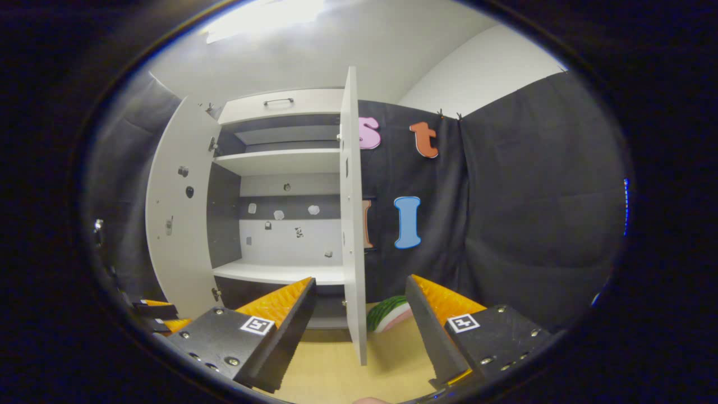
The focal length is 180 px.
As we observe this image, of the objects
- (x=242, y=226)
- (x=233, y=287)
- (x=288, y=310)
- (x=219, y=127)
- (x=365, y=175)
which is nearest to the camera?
(x=288, y=310)

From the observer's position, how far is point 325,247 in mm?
800

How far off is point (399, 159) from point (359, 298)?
2.841 ft

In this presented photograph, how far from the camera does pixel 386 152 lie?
3.069 feet

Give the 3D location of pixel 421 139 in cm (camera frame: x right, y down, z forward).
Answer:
(37.8, -46.4, 98.5)

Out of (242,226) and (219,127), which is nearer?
(219,127)

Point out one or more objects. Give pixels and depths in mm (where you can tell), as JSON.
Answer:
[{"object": "table", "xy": [336, 376]}, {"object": "watermelon-slice toy", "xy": [387, 314], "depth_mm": 672}]

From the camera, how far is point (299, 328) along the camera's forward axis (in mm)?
87

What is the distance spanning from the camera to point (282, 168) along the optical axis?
2.203 feet

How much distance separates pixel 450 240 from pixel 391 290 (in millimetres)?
500

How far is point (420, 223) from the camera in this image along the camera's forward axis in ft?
3.171

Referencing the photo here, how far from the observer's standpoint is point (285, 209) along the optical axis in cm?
76.8

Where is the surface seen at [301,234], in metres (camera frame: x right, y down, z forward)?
(-0.268, 0.146, 0.781)

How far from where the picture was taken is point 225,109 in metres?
0.441

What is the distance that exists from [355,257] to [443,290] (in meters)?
0.171

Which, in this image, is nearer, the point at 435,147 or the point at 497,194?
the point at 497,194

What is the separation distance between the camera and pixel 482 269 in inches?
33.49

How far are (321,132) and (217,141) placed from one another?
16.96 inches
